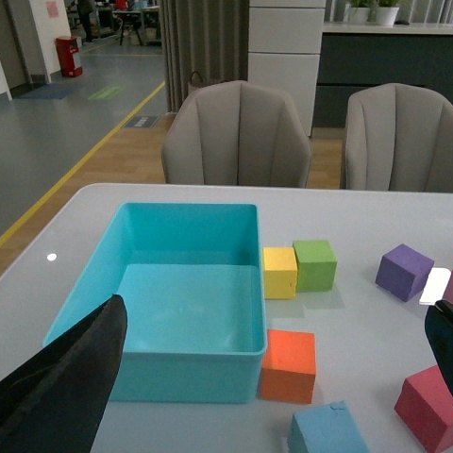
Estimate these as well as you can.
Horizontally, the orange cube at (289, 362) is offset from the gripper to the right.
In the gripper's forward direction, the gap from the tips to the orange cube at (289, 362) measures 22 centimetres.
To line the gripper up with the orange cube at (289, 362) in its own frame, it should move 5 centimetres right and 27 centimetres down.
